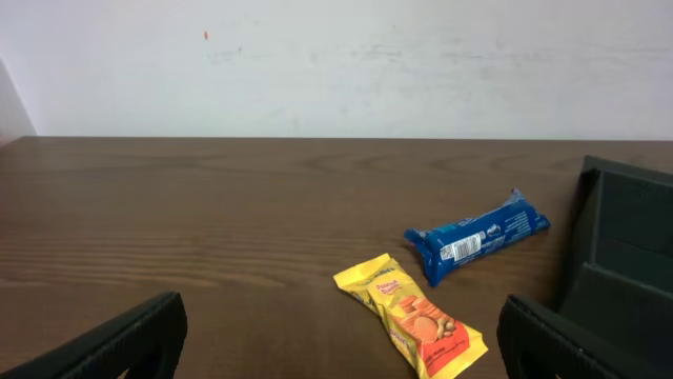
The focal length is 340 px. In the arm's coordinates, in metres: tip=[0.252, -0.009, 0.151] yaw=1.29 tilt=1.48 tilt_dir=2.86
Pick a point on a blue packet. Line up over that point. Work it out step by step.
Blue packet: at (456, 242)
Going straight down, the gripper lands: below the picture
Offset right in the picture: about 0.112 m
Offset up in the picture: about 0.179 m
Picture right, in the arm's axes = (cos(yaw), sin(yaw)) = (cos(1.29), sin(1.29)) = (0.277, 0.961)
Picture up, in the arm's axes = (-sin(yaw), cos(yaw)) = (-0.961, 0.277)
Move = offset right * picture right + offset up * picture up = 0.112 * (0.277, 0.961) + 0.179 * (-0.961, 0.277) = (-0.141, 0.157) m
New position = tip + move = (0.252, -0.009) + (-0.141, 0.157) = (0.111, 0.148) m
Distance to move = sqrt((-0.141)^2 + 0.157^2) = 0.211 m
Lined up before the move (within 0.02 m)? 0.211 >= 0.02, so no
